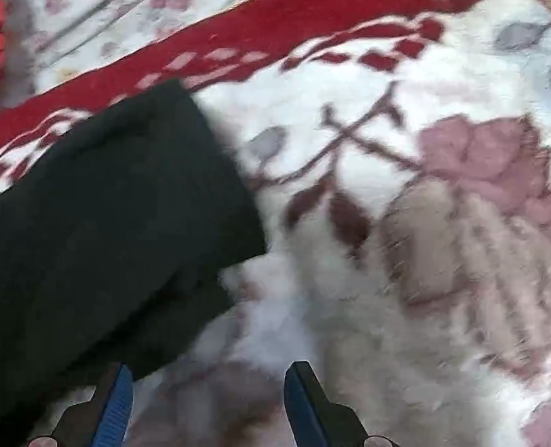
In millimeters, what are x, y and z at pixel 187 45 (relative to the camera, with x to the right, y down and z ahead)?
(-68, -156, 303)

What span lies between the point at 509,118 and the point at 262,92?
152 millimetres

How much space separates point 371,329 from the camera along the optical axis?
5.51 inches

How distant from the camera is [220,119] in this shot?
22.6 cm

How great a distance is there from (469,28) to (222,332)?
9.69 inches

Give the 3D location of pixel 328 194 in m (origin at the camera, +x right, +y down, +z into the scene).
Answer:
(0.025, -0.014, 0.177)

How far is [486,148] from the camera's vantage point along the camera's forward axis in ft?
0.59

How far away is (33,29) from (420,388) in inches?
20.03

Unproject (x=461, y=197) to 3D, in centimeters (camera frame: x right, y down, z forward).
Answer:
(8.2, -1.3, 15.6)

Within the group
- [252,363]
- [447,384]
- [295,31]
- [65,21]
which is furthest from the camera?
[65,21]

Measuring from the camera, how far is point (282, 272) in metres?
0.16

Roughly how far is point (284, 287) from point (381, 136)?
0.292ft

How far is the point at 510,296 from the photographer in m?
0.13

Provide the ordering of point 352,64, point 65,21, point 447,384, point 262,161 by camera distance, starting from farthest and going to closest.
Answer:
point 65,21, point 352,64, point 262,161, point 447,384

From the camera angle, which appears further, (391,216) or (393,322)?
(391,216)

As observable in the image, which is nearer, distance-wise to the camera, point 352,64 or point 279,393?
point 279,393

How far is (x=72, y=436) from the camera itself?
0.07 metres

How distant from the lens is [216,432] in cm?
13.1

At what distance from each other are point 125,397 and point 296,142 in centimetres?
15.0

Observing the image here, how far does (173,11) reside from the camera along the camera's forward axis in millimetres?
400

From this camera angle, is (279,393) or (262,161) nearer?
(279,393)

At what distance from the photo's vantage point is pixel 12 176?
0.787 feet

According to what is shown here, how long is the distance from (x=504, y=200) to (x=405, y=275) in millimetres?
70
